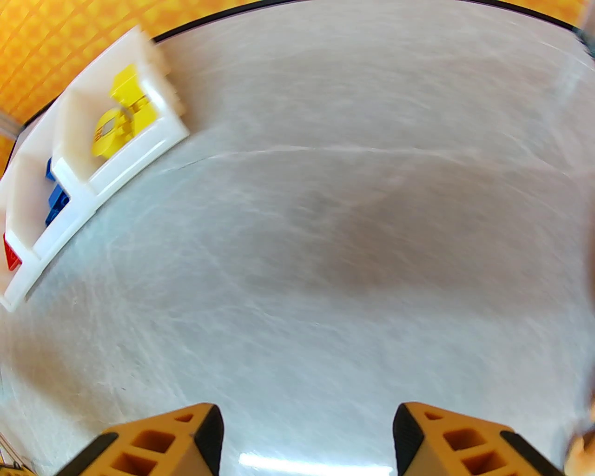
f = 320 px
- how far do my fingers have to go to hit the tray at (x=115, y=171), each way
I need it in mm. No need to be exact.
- 168mm left, 43mm up and 185mm forward, relative to the hand.
